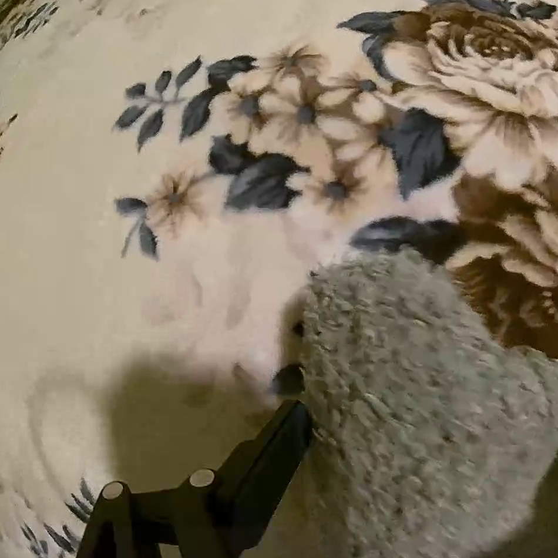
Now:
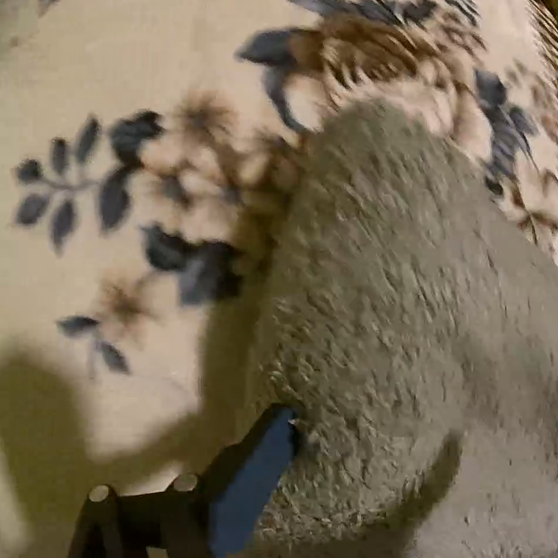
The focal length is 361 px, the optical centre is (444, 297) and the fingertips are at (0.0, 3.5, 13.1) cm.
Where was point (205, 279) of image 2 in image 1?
[257, 186]
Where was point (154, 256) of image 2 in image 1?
[217, 161]
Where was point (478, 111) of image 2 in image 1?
out of view
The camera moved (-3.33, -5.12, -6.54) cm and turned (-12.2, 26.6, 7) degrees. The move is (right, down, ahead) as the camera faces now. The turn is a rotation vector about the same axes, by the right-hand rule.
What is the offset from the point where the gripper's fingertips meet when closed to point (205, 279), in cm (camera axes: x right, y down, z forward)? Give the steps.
In image 1: (257, 186)
Lens distortion: large, but it has little effect on this depth
Without the rotation = (257, 186) rotated by (12.2, -26.6, -7) degrees = (-140, 55)
Disparity in x = -140 - 205 = -345 px
Pixels from centre = -140 - 444 = -584 px
Depth = (focal length × move right - pixels from centre × move ahead) / disparity = (361 × (-3.33) - (-584) × (-6.54)) / (-345) = (-1202.13 - 3819.36) / (-345) = -5021.49 / (-345) = 14.6 cm
Right of the camera ≈ -11.5 cm
Down from the camera ≈ -0.9 cm
Offset = (right, down, depth) - fingertips = (-11.5, -0.9, 14.6) - (0.0, 3.5, 13.1) = (-11.5, -4.4, 1.5) cm
Between the fingers? no
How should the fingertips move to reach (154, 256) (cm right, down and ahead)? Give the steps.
In image 1: (217, 161)
Lens distortion: too large to triangulate
Depth ≈ 12.4 cm
Right of the camera ≈ -13.2 cm
Down from the camera ≈ -1.9 cm
Offset = (right, down, depth) - fingertips = (-13.2, -1.9, 12.4) - (0.0, 3.5, 13.1) = (-13.2, -5.4, -0.7) cm
Between the fingers? no
